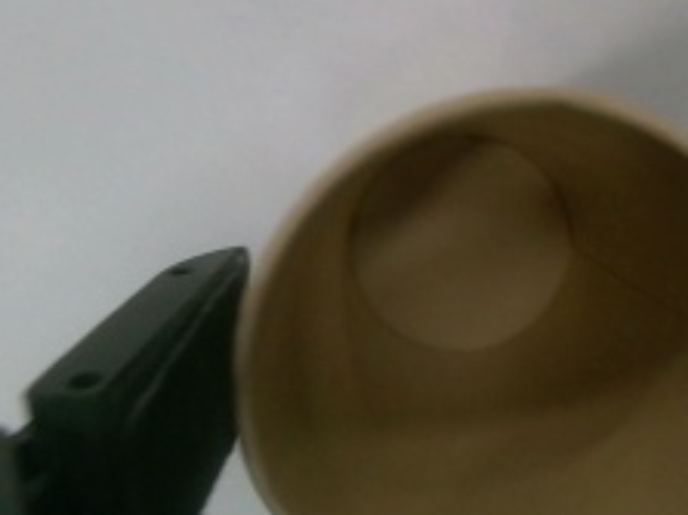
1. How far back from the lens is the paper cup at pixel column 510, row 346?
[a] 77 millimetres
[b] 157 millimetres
b
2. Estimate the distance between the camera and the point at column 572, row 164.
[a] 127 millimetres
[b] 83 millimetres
a
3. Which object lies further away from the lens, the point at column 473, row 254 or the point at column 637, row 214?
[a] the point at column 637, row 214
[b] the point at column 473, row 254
b
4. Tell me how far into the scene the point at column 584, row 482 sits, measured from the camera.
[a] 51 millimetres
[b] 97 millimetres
b
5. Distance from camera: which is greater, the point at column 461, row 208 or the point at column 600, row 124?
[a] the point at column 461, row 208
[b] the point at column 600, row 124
a
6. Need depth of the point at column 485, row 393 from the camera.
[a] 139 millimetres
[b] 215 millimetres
a
